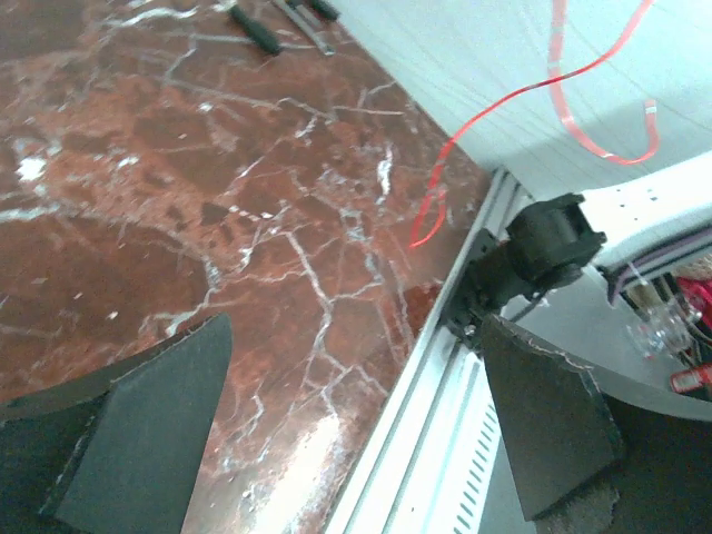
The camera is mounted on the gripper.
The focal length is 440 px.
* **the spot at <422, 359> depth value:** 431mm
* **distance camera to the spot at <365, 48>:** 679mm
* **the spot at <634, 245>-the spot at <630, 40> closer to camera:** the spot at <630, 40>
